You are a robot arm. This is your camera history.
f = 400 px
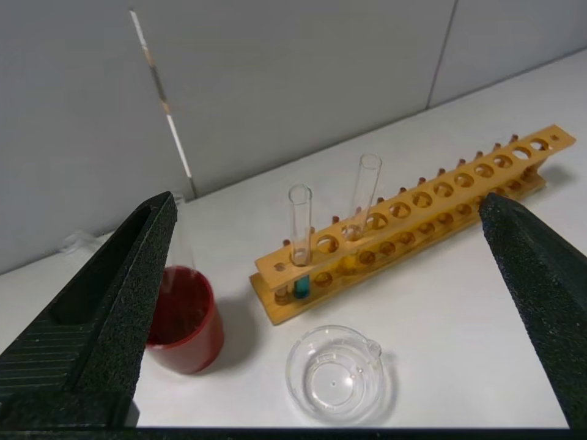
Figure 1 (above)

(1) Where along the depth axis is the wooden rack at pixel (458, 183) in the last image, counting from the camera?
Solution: 45.2 cm
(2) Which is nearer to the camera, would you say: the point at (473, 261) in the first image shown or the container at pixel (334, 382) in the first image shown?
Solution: the container at pixel (334, 382) in the first image shown
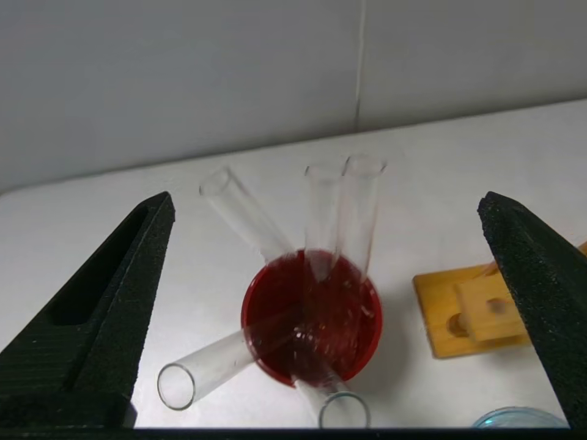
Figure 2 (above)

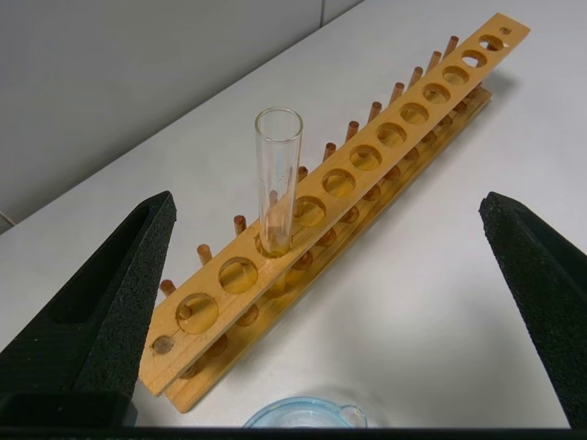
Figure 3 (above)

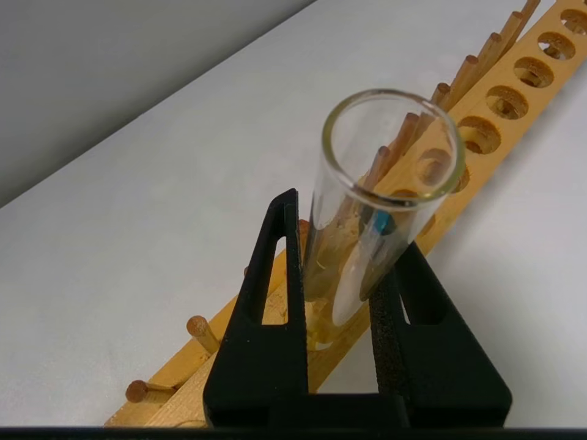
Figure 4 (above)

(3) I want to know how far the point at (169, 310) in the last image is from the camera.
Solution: 23.1 cm
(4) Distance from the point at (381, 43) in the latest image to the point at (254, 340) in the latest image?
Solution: 34.1 cm
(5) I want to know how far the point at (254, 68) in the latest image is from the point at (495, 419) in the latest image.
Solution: 31.6 cm
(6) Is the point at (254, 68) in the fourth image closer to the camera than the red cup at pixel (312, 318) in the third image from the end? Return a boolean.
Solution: false
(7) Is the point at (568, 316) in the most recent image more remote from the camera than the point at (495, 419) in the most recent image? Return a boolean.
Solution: true
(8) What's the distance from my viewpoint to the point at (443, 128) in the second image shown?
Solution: 39.2 cm
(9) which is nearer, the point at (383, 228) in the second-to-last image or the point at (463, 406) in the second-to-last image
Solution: the point at (463, 406) in the second-to-last image
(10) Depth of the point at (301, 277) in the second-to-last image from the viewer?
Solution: 30.7 cm
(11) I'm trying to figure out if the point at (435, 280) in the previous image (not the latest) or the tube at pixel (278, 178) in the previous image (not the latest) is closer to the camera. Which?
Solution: the tube at pixel (278, 178) in the previous image (not the latest)
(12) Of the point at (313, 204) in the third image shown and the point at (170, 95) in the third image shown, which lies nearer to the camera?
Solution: the point at (313, 204) in the third image shown
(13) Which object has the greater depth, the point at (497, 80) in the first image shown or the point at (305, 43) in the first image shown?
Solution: the point at (497, 80) in the first image shown
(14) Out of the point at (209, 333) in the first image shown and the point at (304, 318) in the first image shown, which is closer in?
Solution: the point at (209, 333) in the first image shown
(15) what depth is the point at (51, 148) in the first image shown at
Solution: 41.5 cm
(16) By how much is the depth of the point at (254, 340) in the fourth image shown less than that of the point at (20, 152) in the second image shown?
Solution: 28.5 cm
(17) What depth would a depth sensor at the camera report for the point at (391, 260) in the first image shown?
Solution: 47.1 cm
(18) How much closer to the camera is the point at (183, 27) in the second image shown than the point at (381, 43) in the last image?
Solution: 7.1 cm
